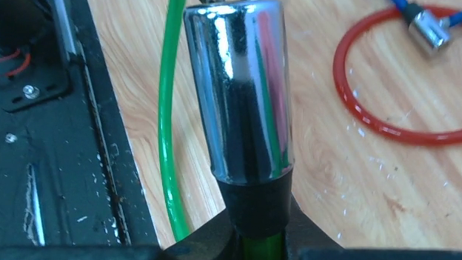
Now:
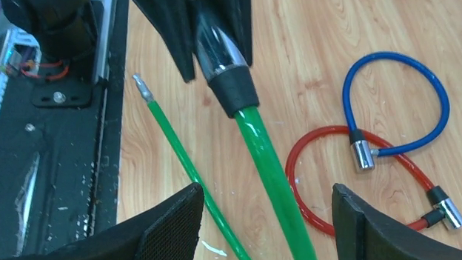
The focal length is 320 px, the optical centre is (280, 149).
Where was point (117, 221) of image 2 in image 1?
[153, 216]
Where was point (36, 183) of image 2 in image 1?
[41, 199]
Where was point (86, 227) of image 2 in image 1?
[117, 233]
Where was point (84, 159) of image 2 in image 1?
[86, 154]
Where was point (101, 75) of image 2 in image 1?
[73, 52]
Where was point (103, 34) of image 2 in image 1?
[59, 6]
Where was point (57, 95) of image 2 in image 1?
[27, 89]
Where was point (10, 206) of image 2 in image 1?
[20, 235]
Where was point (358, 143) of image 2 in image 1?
[419, 17]
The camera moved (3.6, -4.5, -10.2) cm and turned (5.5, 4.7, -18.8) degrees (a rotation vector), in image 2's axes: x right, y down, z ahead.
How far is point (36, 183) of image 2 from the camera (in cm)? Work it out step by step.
In image 1: (41, 199)
Lens distortion: small
Corrected for the turn = (41, 199) rotated by (-5.5, -4.7, 18.8) degrees = (-13, 144)
Parallax in x = -13 − 36 = -49 px
Pixels from centre = -13 − 280 = -293 px
Depth = (focal length × move right − pixels from centre × move ahead) / parallax = (320 × 3.6 − (-293) × (-10.2)) / (-49) = (1152 − 2988.6) / (-49) = -1836.6 / (-49) = 37.5 cm
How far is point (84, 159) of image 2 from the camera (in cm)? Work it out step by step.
In image 1: (86, 154)
Lens distortion: small
Corrected for the turn = (86, 154) rotated by (-5.5, -4.7, 18.8) degrees = (54, 115)
Parallax in y = 115 − 159 = -44 px
Pixels from centre = 115 − 149 = -34 px
Depth = (focal length × move down − pixels from centre × move ahead) / parallax = (320 × (-4.5) − (-34) × (-10.2)) / (-44) = (-1440 − 346.8) / (-44) = -1786.8 / (-44) = 40.6 cm
